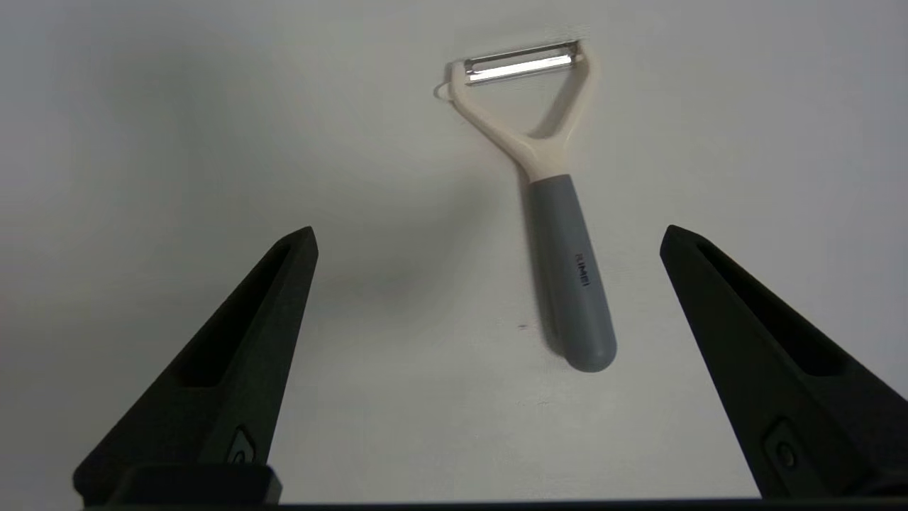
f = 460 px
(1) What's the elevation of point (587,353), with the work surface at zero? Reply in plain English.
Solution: Measured up from the work surface, point (587,353) is at 2.0 centimeters.
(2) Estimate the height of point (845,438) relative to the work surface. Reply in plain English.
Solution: Measured up from the work surface, point (845,438) is at 14.3 centimeters.
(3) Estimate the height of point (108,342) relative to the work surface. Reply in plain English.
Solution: Relative to the work surface, the height of point (108,342) is 0.0 centimeters.
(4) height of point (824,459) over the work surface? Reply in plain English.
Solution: Measured up from the work surface, point (824,459) is at 13.9 centimeters.
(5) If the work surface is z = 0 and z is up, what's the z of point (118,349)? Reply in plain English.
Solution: Measured up from the work surface, point (118,349) is at 0.0 centimeters.
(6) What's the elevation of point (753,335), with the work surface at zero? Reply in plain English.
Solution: Point (753,335) is 12.4 centimeters above the work surface.
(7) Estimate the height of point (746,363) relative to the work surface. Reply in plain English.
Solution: Point (746,363) is 12.1 centimeters above the work surface.
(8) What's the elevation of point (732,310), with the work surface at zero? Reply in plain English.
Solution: Measured up from the work surface, point (732,310) is at 11.7 centimeters.
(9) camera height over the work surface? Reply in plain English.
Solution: The lens's height over the work surface is 19.8 centimeters.
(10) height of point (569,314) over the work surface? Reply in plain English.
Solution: Measured up from the work surface, point (569,314) is at 1.8 centimeters.
